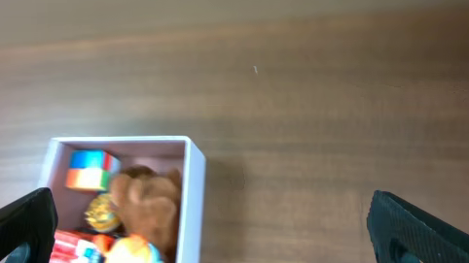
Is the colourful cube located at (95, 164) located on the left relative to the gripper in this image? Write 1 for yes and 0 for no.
1
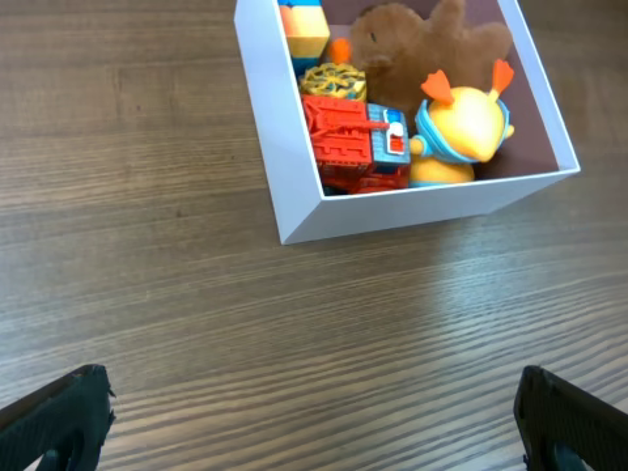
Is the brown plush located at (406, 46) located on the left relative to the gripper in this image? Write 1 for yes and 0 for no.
0
